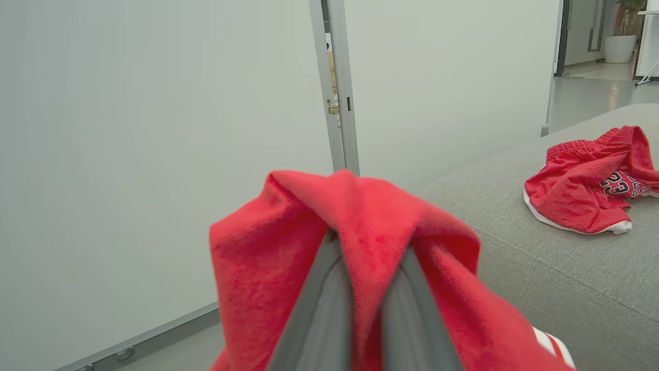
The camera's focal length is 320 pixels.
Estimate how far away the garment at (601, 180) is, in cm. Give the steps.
True span ≈ 18.8 cm
Endpoints: (538, 219), (650, 152)
Apparent span = √((650 − 538)² + (219 − 152)²) = 131 px
Distance from the camera = focal length × true span ÷ apparent span = 320 × 18.8 ÷ 131 = 45.9 cm
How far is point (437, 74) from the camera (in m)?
0.930
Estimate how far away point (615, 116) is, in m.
0.917
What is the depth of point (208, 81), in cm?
62.5
